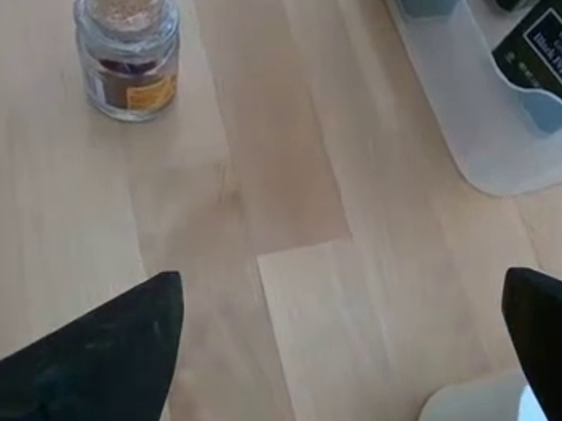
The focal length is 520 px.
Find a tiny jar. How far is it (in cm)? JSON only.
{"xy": [124, 7], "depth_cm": 19.1}
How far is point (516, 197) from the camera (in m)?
0.275
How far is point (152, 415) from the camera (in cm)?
9.1
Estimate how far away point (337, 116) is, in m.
0.267
